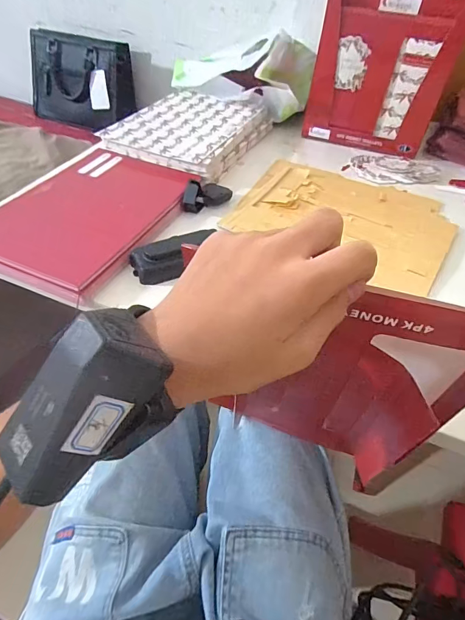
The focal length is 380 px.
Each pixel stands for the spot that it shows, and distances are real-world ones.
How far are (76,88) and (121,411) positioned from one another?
3.584ft

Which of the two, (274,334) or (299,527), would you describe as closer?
(274,334)

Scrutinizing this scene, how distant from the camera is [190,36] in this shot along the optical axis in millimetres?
896

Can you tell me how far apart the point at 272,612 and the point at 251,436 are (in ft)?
0.478

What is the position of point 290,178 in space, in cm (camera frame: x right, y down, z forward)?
(8.7, -19.7, 57.5)

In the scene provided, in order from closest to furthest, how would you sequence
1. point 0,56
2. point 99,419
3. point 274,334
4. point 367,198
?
point 99,419, point 274,334, point 367,198, point 0,56

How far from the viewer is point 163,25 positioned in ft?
2.976

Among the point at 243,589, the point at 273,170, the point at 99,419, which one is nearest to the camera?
the point at 99,419

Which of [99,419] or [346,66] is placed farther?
[346,66]

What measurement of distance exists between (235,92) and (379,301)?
64.8 cm

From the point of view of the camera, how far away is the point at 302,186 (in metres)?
0.555

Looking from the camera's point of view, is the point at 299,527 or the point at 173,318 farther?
the point at 299,527

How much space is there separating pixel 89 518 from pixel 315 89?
0.686 metres

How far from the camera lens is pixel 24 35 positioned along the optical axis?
1038mm

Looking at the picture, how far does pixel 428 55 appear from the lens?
0.563 m

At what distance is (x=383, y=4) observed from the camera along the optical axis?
1.823ft

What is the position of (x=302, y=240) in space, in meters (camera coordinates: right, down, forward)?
(0.032, -0.032, 0.177)

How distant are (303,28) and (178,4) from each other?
0.297 m

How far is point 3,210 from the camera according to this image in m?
0.466

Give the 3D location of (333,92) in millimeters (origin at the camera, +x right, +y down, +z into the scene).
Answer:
(167, -358, 634)

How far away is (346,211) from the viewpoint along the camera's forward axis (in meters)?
0.518

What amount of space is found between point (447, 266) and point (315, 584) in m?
0.365

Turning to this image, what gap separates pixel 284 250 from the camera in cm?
17.0
